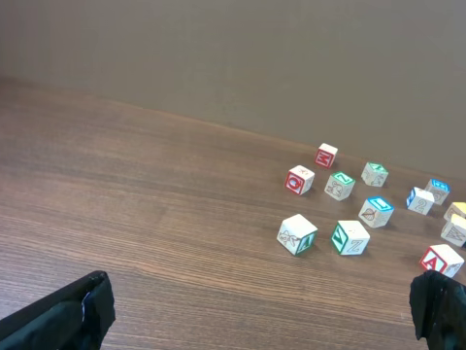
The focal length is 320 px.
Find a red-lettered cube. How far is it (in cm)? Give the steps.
Pixel: (300, 176)
Edges: (287, 174), (311, 186)
Size in the image = √((311 - 287)² + (186 - 174)²) = 27 px
Real size ≈ 3.9 cm
Distance = focal length × real size / size in the image = 320 × 3.9 / 27 = 46.2 cm
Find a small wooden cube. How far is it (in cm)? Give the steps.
Pixel: (298, 229)
Edges: (282, 221), (310, 246)
Size in the image = √((310 - 282)² + (246 - 221)²) = 38 px
Real size ≈ 4.3 cm
Distance = focal length × real size / size in the image = 320 × 4.3 / 38 = 36.2 cm
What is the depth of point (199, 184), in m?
0.426
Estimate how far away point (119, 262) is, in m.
0.289
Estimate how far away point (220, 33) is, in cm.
52.8
